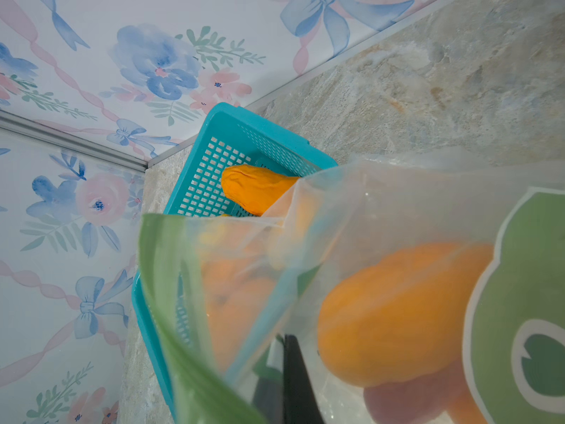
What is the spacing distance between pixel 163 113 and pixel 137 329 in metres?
0.489

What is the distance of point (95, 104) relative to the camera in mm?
516

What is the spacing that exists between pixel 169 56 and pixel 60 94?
0.905ft

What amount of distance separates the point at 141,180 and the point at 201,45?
0.535 m

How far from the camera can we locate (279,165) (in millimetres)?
401

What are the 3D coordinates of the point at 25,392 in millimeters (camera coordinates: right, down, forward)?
(-559, 367, 527)

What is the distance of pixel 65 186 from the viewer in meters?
0.628

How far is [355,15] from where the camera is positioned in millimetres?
337

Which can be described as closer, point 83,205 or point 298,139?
point 298,139

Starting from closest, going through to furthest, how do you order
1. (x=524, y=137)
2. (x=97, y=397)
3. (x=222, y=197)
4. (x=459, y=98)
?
(x=524, y=137)
(x=459, y=98)
(x=222, y=197)
(x=97, y=397)

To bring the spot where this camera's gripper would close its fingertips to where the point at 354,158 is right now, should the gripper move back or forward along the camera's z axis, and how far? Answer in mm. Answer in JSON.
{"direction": "forward", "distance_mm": 239}

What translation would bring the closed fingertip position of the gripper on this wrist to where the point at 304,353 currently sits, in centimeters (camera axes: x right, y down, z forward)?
(1.4, 4.7, 8.1)

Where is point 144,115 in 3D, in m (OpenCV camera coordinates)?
(-0.313, -0.204, 0.547)

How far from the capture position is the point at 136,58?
409 millimetres

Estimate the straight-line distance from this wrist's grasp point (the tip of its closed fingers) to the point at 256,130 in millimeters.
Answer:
264

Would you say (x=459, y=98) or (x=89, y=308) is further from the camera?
(x=89, y=308)

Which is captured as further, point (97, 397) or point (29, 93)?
point (97, 397)

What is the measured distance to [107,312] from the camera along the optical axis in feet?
2.177

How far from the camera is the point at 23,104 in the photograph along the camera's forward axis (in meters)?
0.519

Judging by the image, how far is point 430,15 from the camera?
307mm

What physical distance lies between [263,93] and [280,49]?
0.100 meters

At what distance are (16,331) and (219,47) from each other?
70.2 centimetres

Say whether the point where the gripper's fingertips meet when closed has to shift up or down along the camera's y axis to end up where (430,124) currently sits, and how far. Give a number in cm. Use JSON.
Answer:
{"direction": "up", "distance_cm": 14.9}

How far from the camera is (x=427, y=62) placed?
300 mm

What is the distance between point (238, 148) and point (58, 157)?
0.547 meters

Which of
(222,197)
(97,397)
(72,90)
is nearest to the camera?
(222,197)

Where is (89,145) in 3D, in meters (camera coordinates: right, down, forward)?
(-0.520, -0.168, 0.652)
